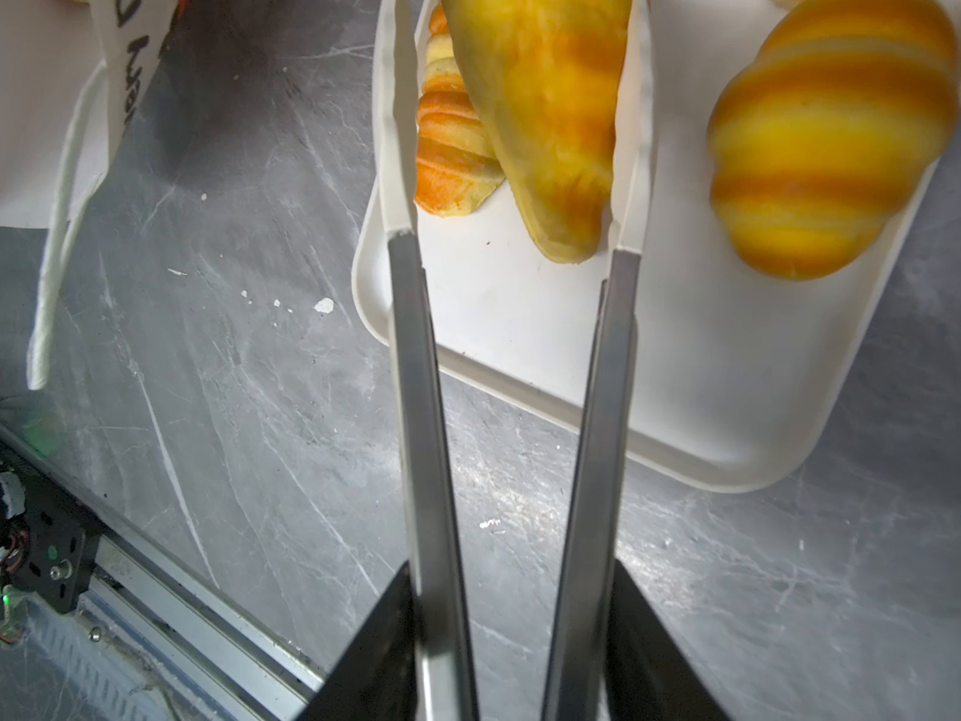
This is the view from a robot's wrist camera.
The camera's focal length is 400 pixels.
- Looking at this shot, are the fingertips on the right side of the croissant near <543, 113>?
= No.
- Which way do we move the tray near <686, 386> to line it up with the gripper, right or left in the photo?
= left
- Tell me if the croissant near <543, 113> is up or down from the tray near <686, 386> in this photo.
= up
- If the gripper moves 20 cm forward, will its fingertips overshoot the croissant near <543, 113>?
= Yes.
- Advancing 5 cm: do the gripper fingertips pass the tray near <686, 386>?
= No.
